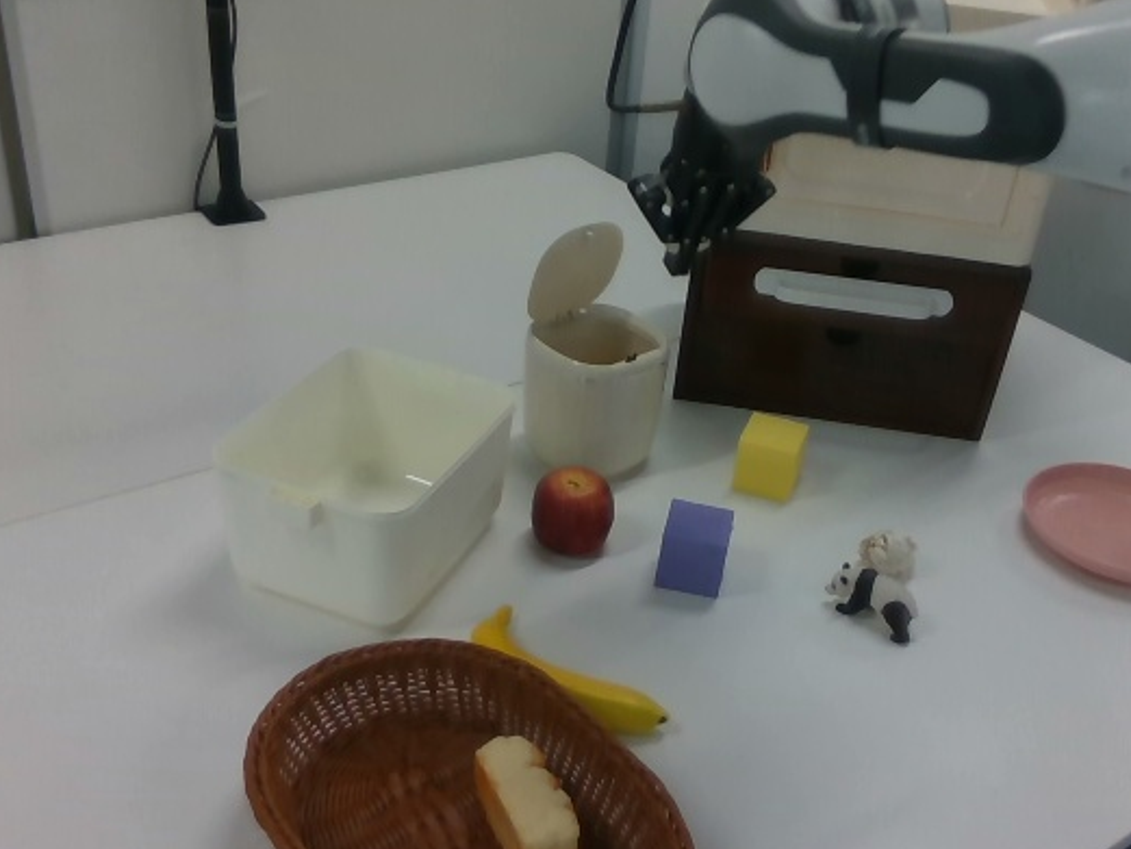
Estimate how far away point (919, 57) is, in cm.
73.0
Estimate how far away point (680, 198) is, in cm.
105.5
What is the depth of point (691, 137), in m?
1.004
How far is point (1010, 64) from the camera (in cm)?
69.7
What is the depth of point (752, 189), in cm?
108.3
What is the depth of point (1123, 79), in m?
0.679
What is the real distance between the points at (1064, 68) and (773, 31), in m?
0.178
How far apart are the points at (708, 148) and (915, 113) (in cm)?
27.8
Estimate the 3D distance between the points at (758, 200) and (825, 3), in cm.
28.8
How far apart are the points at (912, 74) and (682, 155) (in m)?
0.306
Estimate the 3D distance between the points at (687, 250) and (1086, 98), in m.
0.462
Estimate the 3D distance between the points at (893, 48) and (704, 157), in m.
0.280
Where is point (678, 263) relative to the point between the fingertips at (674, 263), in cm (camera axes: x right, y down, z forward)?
0.3, 0.3, -1.7
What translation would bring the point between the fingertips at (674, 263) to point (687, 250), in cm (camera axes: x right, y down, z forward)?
1.0, -0.8, -1.9
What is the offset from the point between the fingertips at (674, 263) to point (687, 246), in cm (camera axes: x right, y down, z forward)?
0.9, -0.9, -3.1
